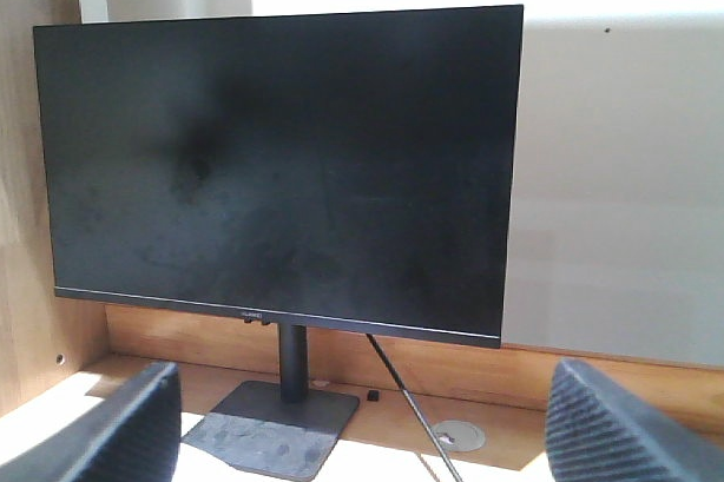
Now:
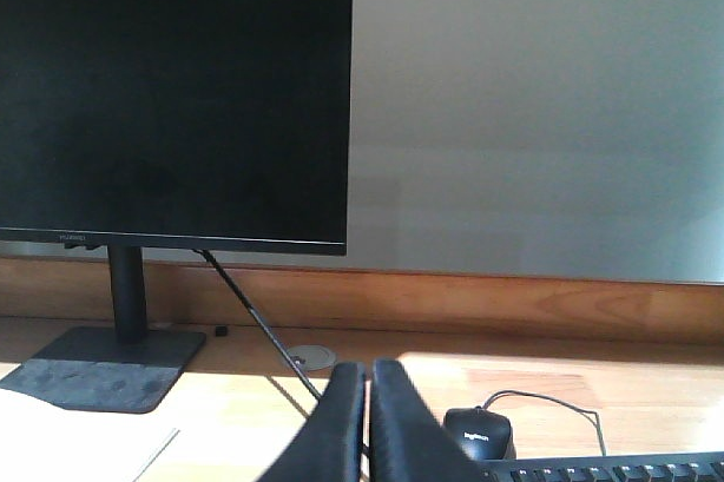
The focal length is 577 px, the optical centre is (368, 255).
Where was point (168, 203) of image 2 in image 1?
[333, 289]
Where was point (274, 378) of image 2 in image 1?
[423, 457]
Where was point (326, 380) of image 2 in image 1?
[475, 465]
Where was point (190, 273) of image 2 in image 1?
[347, 337]
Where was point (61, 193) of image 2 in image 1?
[244, 276]
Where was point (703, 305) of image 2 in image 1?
out of view
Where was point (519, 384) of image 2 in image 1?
out of view
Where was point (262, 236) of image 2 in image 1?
[418, 324]
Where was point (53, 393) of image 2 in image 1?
[229, 452]
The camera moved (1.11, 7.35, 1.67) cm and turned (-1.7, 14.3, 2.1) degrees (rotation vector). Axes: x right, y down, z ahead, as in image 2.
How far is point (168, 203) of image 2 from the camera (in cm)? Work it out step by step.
In image 1: (333, 289)
Lens distortion: small
With the camera's turn undone = (333, 289) rotated by (1.7, -14.3, -2.1) degrees = (184, 277)
Shift in y = 277 - 203 = 74 px
Pixels from centre = 277 - 255 = 22 px
Depth = (focal length × move down - pixels from centre × move ahead) / shift = (577 × 7.35 - 22 × 1.67) / 74 = (4240.95 - 36.74) / 74 = 4204.21 / 74 = 56.8 cm
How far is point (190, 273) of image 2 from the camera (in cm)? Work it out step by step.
In image 1: (347, 337)
Lens distortion: small
With the camera's turn undone = (347, 337) rotated by (1.7, -14.3, -2.1) degrees = (202, 326)
Shift in y = 326 - 273 = 53 px
Pixels from centre = 326 - 255 = 71 px
Depth = (focal length × move down - pixels from centre × move ahead) / shift = (577 × 7.35 - 71 × 1.67) / 53 = (4240.95 - 118.57) / 53 = 4122.38 / 53 = 77.8 cm
